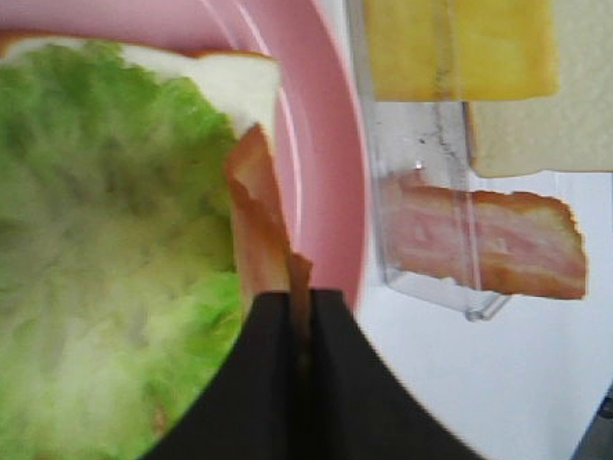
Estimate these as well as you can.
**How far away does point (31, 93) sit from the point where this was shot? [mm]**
158 millimeters.

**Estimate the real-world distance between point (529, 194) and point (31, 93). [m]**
0.192 meters.

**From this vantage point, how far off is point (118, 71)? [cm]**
17.5 centimeters.

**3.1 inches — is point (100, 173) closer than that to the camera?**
No.

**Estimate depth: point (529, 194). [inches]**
10.7 inches.

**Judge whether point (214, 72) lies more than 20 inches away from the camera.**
No.

